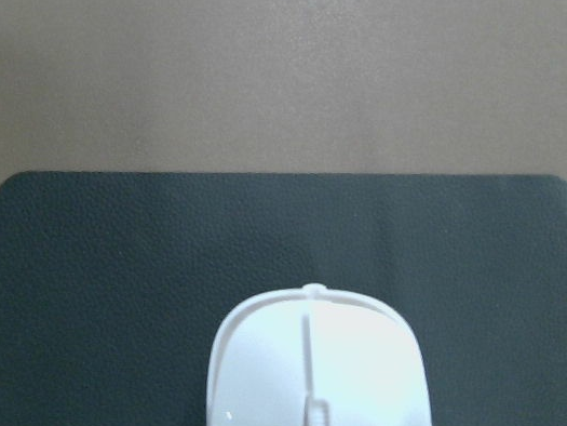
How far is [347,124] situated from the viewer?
7.19 inches

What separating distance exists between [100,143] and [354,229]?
0.093 meters

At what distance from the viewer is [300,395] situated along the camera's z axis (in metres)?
0.132

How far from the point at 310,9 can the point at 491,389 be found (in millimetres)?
151

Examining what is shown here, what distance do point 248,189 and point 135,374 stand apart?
0.071 m

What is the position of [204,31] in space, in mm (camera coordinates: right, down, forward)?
(-29, -66, 183)

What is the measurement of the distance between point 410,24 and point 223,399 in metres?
0.150

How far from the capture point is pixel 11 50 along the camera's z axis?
174 millimetres

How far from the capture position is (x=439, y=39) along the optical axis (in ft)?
0.632

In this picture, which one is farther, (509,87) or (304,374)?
(509,87)

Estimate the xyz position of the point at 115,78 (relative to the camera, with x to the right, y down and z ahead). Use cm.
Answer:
(-5.9, -4.7, 17.6)

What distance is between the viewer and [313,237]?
6.85 inches

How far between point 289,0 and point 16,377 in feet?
0.528

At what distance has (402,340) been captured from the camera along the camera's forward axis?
14.8 cm

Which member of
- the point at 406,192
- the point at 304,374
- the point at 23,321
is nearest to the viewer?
the point at 304,374

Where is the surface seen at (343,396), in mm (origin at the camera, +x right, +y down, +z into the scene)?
(16, 49, 133)

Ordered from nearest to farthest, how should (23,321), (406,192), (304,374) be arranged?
(304,374) < (23,321) < (406,192)

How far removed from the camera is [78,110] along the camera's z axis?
0.567 ft

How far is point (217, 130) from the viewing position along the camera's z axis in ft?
0.581

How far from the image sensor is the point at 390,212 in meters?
0.178

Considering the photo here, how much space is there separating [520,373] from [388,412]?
0.216ft

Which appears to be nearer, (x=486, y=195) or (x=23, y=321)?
(x=23, y=321)

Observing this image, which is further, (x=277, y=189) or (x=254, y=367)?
(x=277, y=189)
